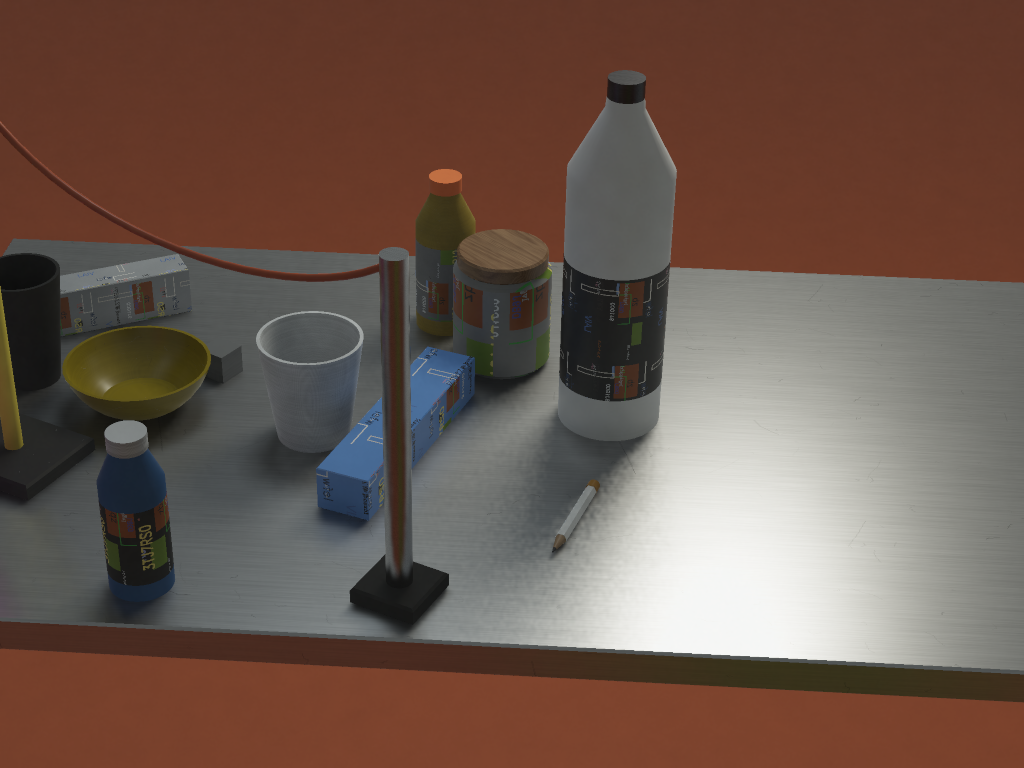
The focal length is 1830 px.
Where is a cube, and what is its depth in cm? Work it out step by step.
Position in the image: (224, 360)
Edges: (224, 382), (225, 340)
Size in the image = sqrt((225 - 224)**2 + (382 - 340)**2) = 42 px
Physical size ~ 3.8 cm
Distance = focal length * physical size / size in the image = 1830 * 3.8 / 42 = 165.6 cm
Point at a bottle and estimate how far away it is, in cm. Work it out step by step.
Position in the image: (439, 250)
Edges: (445, 169), (445, 335)
Size in the image = 335 - 169 = 166 px
Physical size ~ 15.6 cm
Distance = focal length * physical size / size in the image = 1830 * 15.6 / 166 = 172.0 cm
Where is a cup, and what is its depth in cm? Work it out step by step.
Position in the image: (32, 318)
Edges: (29, 253), (32, 390)
Size in the image = sqrt((32 - 29)**2 + (390 - 253)**2) = 137 px
Physical size ~ 12.0 cm
Distance = focal length * physical size / size in the image = 1830 * 12.0 / 137 = 160.3 cm
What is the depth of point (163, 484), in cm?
132.4
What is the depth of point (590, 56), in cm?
459.6
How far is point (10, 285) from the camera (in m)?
1.601
